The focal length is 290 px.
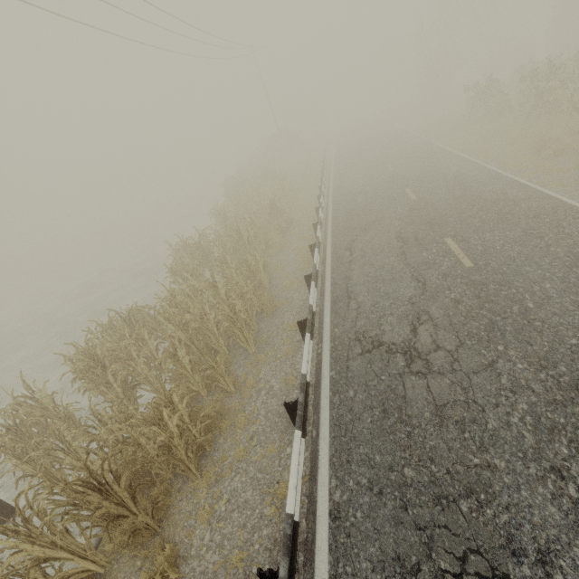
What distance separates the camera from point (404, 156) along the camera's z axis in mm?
18984

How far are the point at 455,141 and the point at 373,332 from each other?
19108mm

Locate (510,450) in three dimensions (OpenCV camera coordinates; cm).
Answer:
(287, 209, 375)

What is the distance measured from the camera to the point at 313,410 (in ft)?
17.7

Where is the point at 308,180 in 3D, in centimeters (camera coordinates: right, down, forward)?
(136, -798, 2119)

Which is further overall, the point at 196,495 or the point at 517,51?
the point at 517,51

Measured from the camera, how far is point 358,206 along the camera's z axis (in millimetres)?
13523

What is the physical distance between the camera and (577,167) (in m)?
10.5

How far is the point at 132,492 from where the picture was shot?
3990 millimetres

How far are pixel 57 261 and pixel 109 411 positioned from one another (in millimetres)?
30173

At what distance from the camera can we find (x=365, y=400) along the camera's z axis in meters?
5.06

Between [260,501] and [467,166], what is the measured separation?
15.7 m

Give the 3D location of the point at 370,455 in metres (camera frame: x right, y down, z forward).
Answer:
(1.20, 2.46, 4.28)

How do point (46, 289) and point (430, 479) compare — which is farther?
point (46, 289)

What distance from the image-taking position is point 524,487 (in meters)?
3.41

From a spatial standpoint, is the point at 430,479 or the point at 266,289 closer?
the point at 430,479

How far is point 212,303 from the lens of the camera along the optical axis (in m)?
9.80

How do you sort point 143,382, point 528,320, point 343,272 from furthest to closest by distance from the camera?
1. point 343,272
2. point 143,382
3. point 528,320

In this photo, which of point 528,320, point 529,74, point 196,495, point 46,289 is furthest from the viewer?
point 46,289

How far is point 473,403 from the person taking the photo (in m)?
4.40
